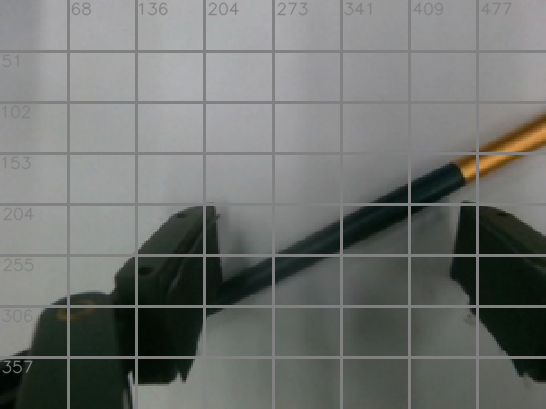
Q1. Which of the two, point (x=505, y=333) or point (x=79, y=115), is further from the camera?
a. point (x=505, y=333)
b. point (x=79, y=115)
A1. b

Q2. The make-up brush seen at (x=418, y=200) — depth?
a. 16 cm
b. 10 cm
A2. b

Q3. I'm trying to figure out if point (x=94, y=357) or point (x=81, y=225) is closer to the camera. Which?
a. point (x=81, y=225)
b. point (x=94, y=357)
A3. b

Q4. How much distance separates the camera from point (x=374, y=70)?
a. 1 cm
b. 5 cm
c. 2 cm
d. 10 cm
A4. d

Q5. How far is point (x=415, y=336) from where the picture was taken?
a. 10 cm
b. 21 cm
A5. a

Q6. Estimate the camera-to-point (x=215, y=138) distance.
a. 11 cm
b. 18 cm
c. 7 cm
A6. a

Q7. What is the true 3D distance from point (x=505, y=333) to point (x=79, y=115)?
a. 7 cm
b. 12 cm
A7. b

